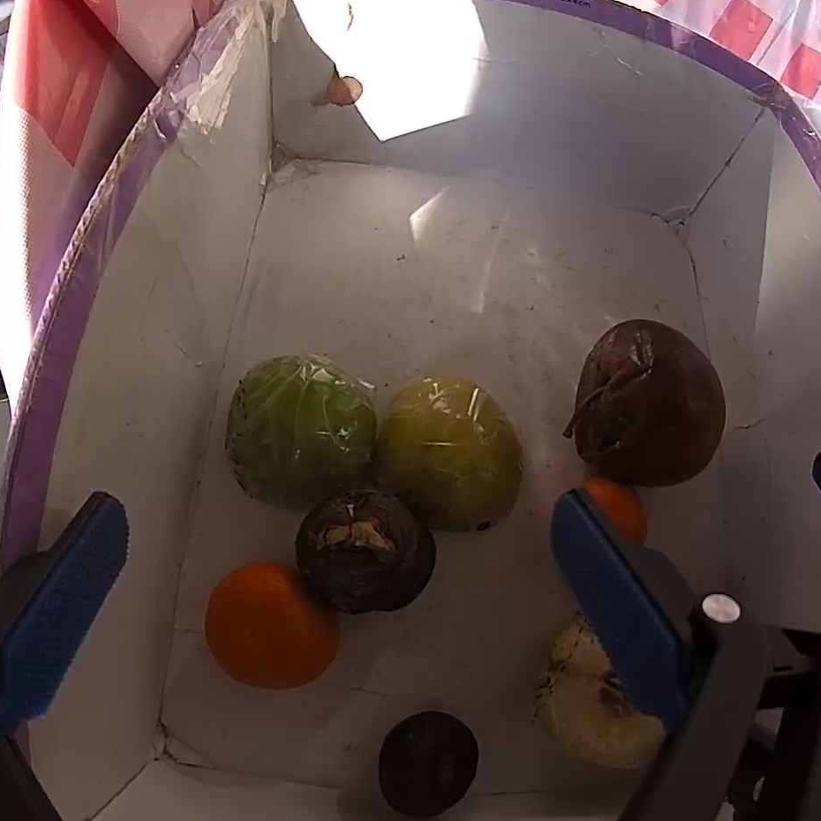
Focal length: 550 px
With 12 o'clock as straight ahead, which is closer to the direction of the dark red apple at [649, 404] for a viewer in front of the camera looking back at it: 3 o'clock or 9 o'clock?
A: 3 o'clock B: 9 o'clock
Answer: B
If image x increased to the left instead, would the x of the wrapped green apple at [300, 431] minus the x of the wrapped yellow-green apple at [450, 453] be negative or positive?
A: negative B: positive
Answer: B
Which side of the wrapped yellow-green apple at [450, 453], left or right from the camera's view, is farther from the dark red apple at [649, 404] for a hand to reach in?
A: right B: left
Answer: B
